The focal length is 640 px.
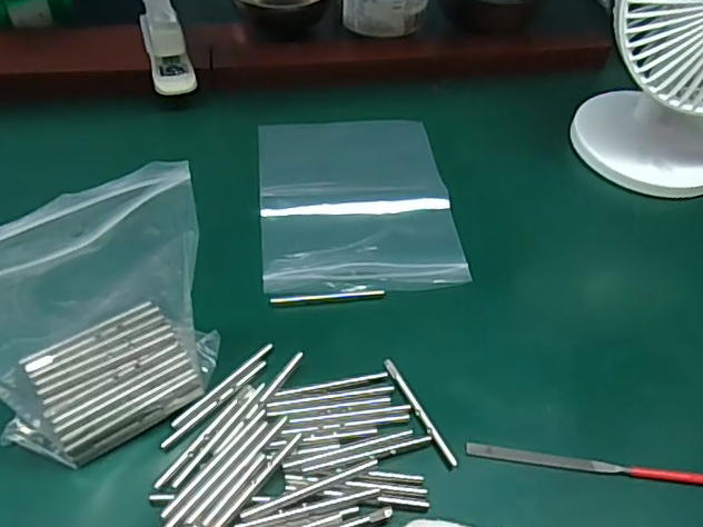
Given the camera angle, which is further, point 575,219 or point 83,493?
point 575,219

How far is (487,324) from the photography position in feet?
1.439

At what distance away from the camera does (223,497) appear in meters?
0.337

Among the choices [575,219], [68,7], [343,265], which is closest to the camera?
[343,265]

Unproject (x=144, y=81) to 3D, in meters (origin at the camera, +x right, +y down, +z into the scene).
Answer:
(-0.186, -0.163, 0.570)

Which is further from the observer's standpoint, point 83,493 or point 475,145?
point 475,145

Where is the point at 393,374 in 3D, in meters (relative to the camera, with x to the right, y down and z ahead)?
(0.026, 0.070, 0.402)

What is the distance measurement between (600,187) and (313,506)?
360mm

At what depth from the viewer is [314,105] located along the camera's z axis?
0.602 metres

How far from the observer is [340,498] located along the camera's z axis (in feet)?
1.129

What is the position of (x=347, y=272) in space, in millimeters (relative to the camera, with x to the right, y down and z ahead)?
(-3, 7, 455)

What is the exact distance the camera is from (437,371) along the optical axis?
1.342 ft

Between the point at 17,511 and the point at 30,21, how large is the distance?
0.482 meters

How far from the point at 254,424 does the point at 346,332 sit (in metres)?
0.090

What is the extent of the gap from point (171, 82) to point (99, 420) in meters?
0.317

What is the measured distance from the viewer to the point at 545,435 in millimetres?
385

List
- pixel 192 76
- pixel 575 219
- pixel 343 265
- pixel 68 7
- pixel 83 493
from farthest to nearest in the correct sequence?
pixel 68 7 > pixel 192 76 > pixel 575 219 > pixel 343 265 > pixel 83 493

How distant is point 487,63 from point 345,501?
48.0 cm

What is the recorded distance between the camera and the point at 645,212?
522 mm

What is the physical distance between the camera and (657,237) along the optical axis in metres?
0.506

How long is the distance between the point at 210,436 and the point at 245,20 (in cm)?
44.7

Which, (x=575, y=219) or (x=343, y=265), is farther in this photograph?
(x=575, y=219)

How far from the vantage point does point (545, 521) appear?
0.350 metres
